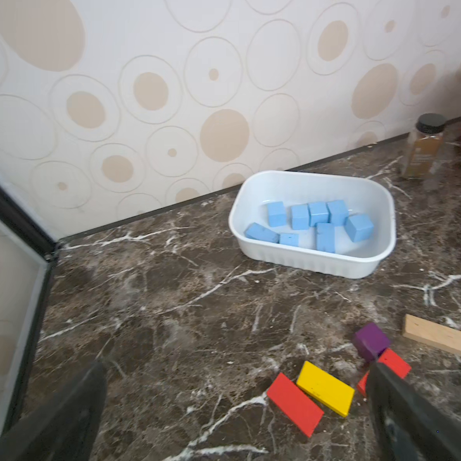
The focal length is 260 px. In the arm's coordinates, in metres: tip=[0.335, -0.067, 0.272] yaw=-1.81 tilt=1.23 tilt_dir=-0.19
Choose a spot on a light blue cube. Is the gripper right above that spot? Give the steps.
Light blue cube: at (338, 209)
Where the gripper would land: (275, 451)
Error right in the picture ≈ 0.144 m
Error up in the picture ≈ 0.302 m
Picture right, in the arm's axes = (cos(yaw), sin(yaw)) = (cos(-1.81), sin(-1.81)) = (-0.237, -0.972)
Picture up, in the arm's axes = (-sin(yaw), cos(yaw)) = (0.972, -0.237)
Move = error right × picture right + error up × picture up = 0.144 × (-0.237, -0.972) + 0.302 × (0.972, -0.237) = (0.259, -0.212) m
Target = tip + move = (0.335, -0.067) + (0.259, -0.212) = (0.594, -0.279) m
Length of the move = √(0.259² + (-0.212)²) = 0.335 m
Lined up (within 0.02 m)? 0.335 ≥ 0.02, so no
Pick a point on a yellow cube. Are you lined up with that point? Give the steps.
Yellow cube: at (315, 380)
Where the gripper would land: (275, 451)
Error right in the picture ≈ 0.054 m
Error up in the picture ≈ 0.060 m
Picture right, in the arm's axes = (cos(yaw), sin(yaw)) = (cos(-1.81), sin(-1.81)) = (-0.237, -0.972)
Picture up, in the arm's axes = (-sin(yaw), cos(yaw)) = (0.972, -0.237)
Move = error right × picture right + error up × picture up = 0.054 × (-0.237, -0.972) + 0.060 × (0.972, -0.237) = (0.046, -0.067) m
Target = tip + move = (0.335, -0.067) + (0.046, -0.067) = (0.381, -0.134) m
Length of the move = √(0.046² + (-0.067)²) = 0.081 m
Lined up (within 0.02 m)? 0.081 ≥ 0.02, so no
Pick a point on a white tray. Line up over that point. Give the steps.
White tray: at (354, 261)
Where the gripper would land: (275, 451)
Error right in the picture ≈ 0.129 m
Error up in the picture ≈ 0.183 m
Picture right, in the arm's axes = (cos(yaw), sin(yaw)) = (cos(-1.81), sin(-1.81)) = (-0.237, -0.972)
Picture up, in the arm's axes = (-sin(yaw), cos(yaw)) = (0.972, -0.237)
Move = error right × picture right + error up × picture up = 0.129 × (-0.237, -0.972) + 0.183 × (0.972, -0.237) = (0.147, -0.169) m
Target = tip + move = (0.335, -0.067) + (0.147, -0.169) = (0.482, -0.236) m
Length of the move = √(0.147² + (-0.169)²) = 0.224 m
Lined up before moving (within 0.02 m)? 0.224 ≥ 0.02, so no
